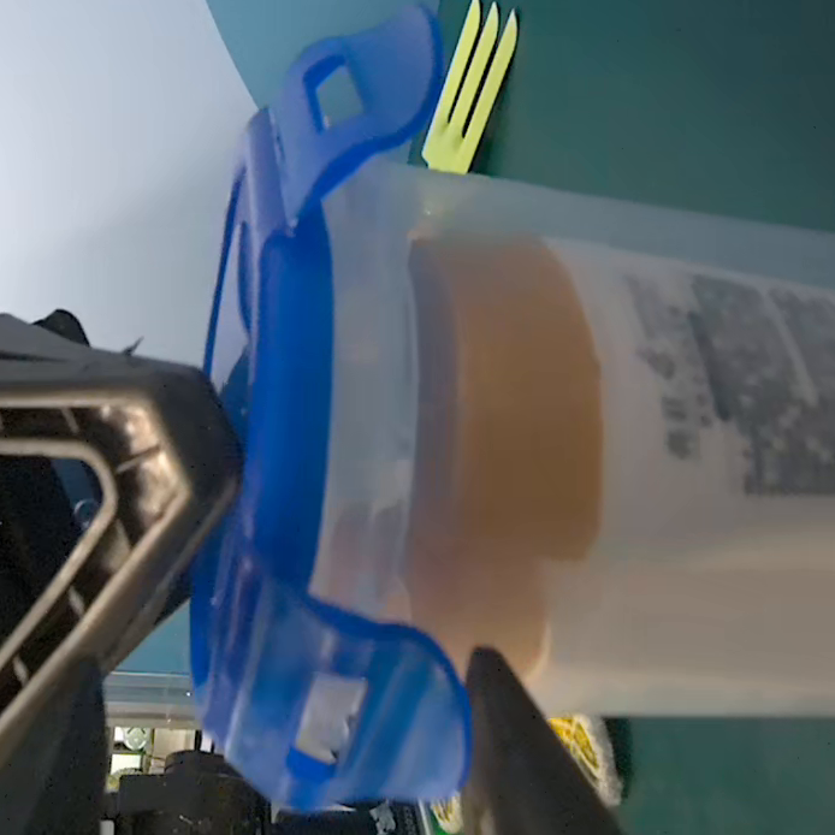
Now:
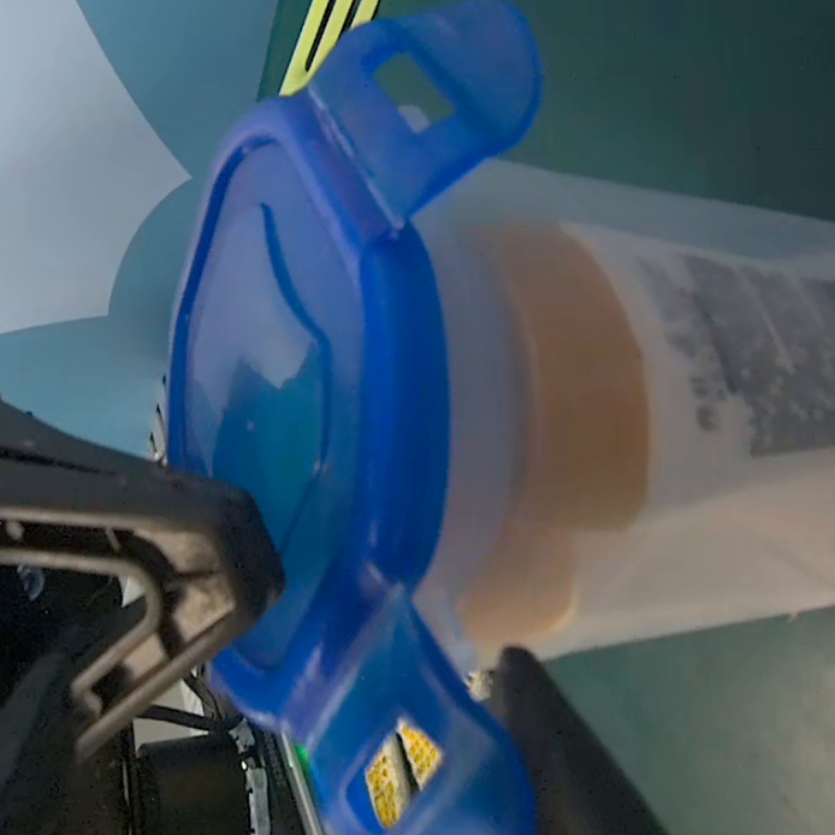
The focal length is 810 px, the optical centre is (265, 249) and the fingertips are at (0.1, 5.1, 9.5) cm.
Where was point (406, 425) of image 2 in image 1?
[289, 419]
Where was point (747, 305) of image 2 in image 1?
[766, 329]
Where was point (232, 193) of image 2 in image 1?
[235, 217]
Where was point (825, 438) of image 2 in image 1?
out of view
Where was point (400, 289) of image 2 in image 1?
[294, 285]
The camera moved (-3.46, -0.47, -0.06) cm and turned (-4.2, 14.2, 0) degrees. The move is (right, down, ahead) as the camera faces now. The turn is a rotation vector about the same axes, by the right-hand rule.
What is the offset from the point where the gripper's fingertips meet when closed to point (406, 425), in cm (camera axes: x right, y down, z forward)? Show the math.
In image 1: (289, 419)
Lens distortion: small
Corrected for the turn = (289, 419) rotated by (4.2, -14.2, 0) degrees = (86, 361)
Shift in x = 86 - 406 = -320 px
Pixels from centre = 86 - 265 = -179 px
Depth = (focal length * move right - pixels from centre * move ahead) / shift = (810 * (-3.46) - (-179) * (-0.06)) / (-320) = (-2802.6 - 10.74) / (-320) = -2813.34 / (-320) = 8.8 cm
Right of the camera = (x - centre x) * depth / focal length = (406 - 265) * 8.8 / 810 = 1.5 cm
Down from the camera = (y - centre y) * depth / focal length = (425 - 249) * 8.8 / 810 = 1.9 cm
Offset = (right, down, depth) - fingertips = (1.5, 1.9, 8.8) - (0.1, 5.1, 9.5) = (1.4, -3.2, -0.7) cm
Between the fingers? no
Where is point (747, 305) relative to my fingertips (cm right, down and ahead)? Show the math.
In image 1: (766, 329)
Lens distortion: small
Corrected for the turn = (766, 329) rotated by (4.2, -14.2, 0) degrees = (520, 264)
Shift in x = 520 - 747 = -227 px
Pixels from centre = 520 - 265 = 255 px
Depth = (focal length * move right - pixels from centre * move ahead) / shift = (810 * (-3.46) - 255 * (-0.06)) / (-227) = (-2802.6 - (-15.3)) / (-227) = -2787.3 / (-227) = 12.3 cm
Right of the camera = (x - centre x) * depth / focal length = (747 - 265) * 12.3 / 810 = 7.3 cm
Down from the camera = (y - centre y) * depth / focal length = (305 - 249) * 12.3 / 810 = 0.9 cm
Offset = (right, down, depth) - fingertips = (7.3, 0.9, 12.3) - (0.1, 5.1, 9.5) = (7.2, -4.2, 2.8) cm
Between the fingers? no
